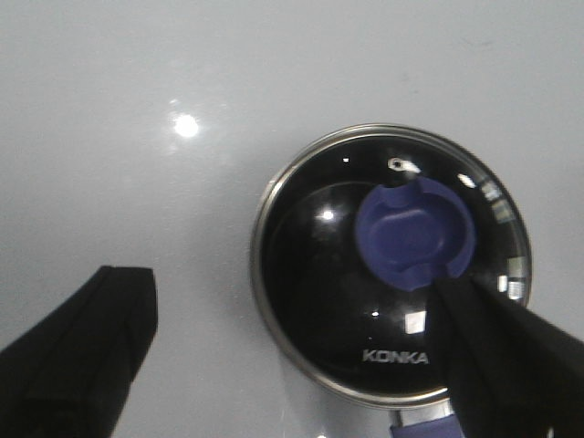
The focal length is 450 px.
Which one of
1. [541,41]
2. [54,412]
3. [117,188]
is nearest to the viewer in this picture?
[54,412]

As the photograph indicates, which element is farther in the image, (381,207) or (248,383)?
(248,383)

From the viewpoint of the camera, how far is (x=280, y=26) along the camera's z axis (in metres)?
0.429

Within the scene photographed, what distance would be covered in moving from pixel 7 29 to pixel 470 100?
429 millimetres

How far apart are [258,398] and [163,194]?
0.175 meters

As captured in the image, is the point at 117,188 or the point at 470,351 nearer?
the point at 470,351

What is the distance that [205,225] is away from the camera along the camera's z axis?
0.365 meters

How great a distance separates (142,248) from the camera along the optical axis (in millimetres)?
357

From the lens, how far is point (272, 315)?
26.2 centimetres

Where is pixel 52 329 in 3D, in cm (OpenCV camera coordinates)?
(-4.4, 2.4, 8.3)

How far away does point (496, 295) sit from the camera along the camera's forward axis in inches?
3.71

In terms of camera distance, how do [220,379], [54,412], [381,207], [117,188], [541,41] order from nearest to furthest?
1. [54,412]
2. [381,207]
3. [220,379]
4. [117,188]
5. [541,41]

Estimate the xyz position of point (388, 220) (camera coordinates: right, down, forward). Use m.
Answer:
(0.050, 0.011, 0.236)

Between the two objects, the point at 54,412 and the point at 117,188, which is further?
the point at 117,188

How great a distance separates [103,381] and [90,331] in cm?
1.1

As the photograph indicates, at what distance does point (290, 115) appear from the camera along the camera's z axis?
1.308ft

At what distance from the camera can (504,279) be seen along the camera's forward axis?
27.3 centimetres

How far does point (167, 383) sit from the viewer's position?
32.7cm

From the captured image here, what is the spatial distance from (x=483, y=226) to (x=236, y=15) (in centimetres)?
29.7

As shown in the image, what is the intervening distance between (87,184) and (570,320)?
1.325ft

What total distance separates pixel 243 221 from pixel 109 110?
155 mm

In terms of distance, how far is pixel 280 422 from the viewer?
0.324 metres

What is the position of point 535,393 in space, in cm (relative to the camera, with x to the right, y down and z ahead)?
(3.9, 3.1, 7.2)
